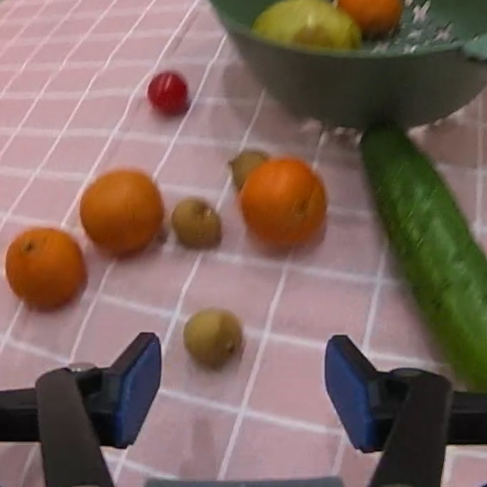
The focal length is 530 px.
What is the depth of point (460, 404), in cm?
8.9
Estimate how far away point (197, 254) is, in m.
0.280
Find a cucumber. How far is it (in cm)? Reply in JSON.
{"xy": [470, 317], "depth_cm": 19.6}
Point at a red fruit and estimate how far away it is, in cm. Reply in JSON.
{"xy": [166, 89], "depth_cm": 33.8}
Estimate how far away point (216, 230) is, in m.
0.275
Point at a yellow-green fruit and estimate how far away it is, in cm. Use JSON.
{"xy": [308, 21], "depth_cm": 28.9}
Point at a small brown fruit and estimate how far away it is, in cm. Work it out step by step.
Pixel: (197, 227)
Endpoints: (171, 223), (221, 223)
Size in pixels = 221 - 171 = 50 px
Physical size ≈ 2.6 cm
Distance = focal length × physical size / size in pixels = 530 × 2.6 / 50 = 27.6 cm
